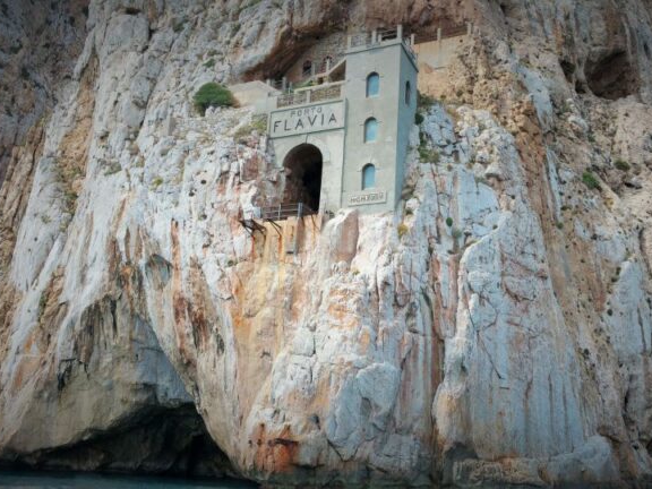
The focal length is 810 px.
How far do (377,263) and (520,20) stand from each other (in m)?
17.6

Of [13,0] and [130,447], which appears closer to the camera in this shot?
[130,447]

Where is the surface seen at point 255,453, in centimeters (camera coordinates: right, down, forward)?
(-233, 689, 2687)

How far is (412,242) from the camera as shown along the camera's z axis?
28523 millimetres

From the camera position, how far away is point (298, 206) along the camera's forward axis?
3079 centimetres

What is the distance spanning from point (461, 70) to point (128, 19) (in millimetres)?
18629

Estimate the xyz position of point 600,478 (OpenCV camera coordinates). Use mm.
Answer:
(9186, 7823, 26937)

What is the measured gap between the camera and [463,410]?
26421 mm

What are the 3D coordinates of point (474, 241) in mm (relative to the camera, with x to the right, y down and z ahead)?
(5349, -102, 29040)

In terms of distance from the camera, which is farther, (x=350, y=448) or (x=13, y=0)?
(x=13, y=0)

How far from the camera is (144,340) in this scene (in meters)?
34.5

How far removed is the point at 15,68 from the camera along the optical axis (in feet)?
195

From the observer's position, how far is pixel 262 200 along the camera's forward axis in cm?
3133

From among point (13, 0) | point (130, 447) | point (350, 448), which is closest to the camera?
point (350, 448)

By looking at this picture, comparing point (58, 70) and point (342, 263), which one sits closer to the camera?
point (342, 263)

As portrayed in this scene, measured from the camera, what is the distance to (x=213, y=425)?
30.2 m

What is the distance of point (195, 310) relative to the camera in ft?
102

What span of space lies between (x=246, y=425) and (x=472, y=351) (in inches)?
320

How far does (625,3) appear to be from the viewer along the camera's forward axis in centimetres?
4185

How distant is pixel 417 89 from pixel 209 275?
11.6 meters

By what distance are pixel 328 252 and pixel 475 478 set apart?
914 centimetres

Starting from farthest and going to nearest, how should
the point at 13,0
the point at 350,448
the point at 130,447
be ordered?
1. the point at 13,0
2. the point at 130,447
3. the point at 350,448

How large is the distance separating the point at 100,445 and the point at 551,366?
823 inches
